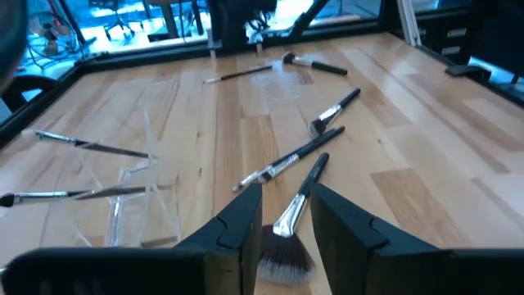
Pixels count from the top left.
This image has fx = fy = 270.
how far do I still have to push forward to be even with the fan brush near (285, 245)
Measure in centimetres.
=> 8.5
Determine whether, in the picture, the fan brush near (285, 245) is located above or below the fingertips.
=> below
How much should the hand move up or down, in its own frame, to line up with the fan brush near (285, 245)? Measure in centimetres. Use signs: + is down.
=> 9.6
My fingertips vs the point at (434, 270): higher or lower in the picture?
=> higher
